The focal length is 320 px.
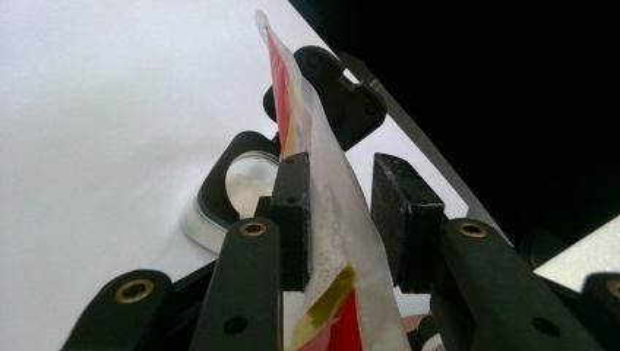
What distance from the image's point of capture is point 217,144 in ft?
1.024

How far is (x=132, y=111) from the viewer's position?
0.282 meters

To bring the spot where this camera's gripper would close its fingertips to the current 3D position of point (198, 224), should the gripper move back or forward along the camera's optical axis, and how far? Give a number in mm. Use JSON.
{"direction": "forward", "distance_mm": 132}

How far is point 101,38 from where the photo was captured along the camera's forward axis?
291mm

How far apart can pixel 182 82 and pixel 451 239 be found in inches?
12.31

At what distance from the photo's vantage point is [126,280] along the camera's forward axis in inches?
2.38

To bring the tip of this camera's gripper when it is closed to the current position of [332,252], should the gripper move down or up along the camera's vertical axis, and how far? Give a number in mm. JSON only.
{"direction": "down", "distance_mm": 17}

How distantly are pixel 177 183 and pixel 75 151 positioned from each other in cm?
7.9

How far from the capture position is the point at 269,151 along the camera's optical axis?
239 mm

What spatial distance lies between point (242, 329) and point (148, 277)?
2.4 cm

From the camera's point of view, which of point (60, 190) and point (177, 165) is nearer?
point (60, 190)

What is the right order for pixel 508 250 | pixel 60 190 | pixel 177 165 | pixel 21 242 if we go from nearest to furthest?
1. pixel 508 250
2. pixel 21 242
3. pixel 60 190
4. pixel 177 165

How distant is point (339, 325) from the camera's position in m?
0.075

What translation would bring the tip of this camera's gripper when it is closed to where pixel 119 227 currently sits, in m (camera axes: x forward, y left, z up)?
(0.133, 0.158, -0.038)

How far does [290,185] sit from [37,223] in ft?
0.755

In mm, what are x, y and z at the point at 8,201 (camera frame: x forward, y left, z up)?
(217, 208, -17)

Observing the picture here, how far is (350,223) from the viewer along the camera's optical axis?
8.6cm

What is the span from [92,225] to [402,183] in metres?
0.242

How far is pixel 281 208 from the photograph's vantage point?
7.7 cm

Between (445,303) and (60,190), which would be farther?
(60,190)

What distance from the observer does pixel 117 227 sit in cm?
24.3

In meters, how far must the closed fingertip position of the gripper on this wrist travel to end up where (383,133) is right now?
0.351

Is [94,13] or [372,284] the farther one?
[94,13]

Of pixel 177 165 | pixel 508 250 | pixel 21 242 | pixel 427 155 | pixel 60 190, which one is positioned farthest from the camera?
pixel 427 155

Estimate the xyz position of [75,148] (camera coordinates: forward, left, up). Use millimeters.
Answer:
(249, 186, 22)

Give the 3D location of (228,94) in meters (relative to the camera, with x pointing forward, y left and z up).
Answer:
(0.340, 0.087, 0.087)

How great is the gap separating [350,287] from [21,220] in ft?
0.826
